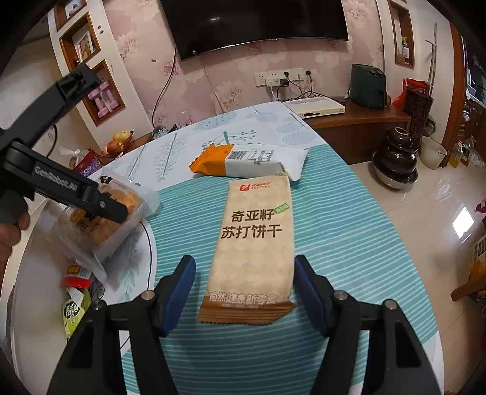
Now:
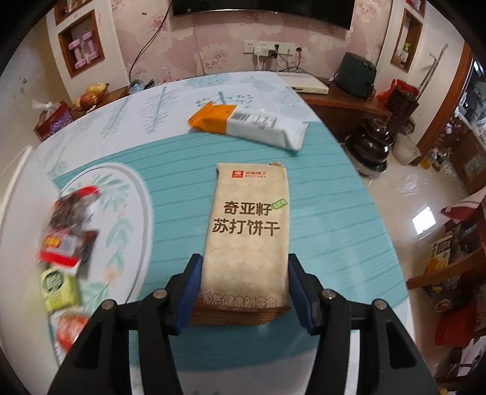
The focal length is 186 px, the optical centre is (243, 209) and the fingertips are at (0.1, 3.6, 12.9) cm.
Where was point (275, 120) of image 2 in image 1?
[272, 152]
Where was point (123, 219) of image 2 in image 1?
[133, 263]
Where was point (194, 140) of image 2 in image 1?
[197, 185]
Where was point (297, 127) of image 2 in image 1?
[296, 155]
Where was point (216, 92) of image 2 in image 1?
[221, 132]
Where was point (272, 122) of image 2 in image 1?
[268, 156]
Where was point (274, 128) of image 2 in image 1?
[270, 161]
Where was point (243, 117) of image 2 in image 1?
[240, 155]
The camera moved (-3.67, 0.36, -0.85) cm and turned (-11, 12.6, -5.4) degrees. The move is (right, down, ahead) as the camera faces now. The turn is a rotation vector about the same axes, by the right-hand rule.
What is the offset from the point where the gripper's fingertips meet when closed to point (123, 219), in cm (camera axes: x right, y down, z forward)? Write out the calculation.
Match in image 1: (133, 263)
Lens distortion: too large to triangulate
Depth ≈ 14.5 cm
Right of the camera ≈ -11.0 cm
Down from the camera ≈ 1.0 cm
From the fingertips = (right, down, depth) − fingertips = (-11.0, 1.0, 14.5) − (0.1, 3.6, 12.9) = (-11.1, -2.6, 1.6) cm
Is that point where the fingertips would close? no
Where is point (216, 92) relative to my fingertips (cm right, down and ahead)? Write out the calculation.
Match in image 1: (221, 132)
Lens distortion: too large to triangulate
Depth ≈ 25.2 cm
Right of the camera ≈ -4.4 cm
Down from the camera ≈ -18.5 cm
From the fingertips = (right, down, depth) − fingertips = (-4.4, -18.5, 25.2) − (0.1, 3.6, 12.9) = (-4.5, -22.1, 12.3) cm
Is that point where the fingertips would close? no
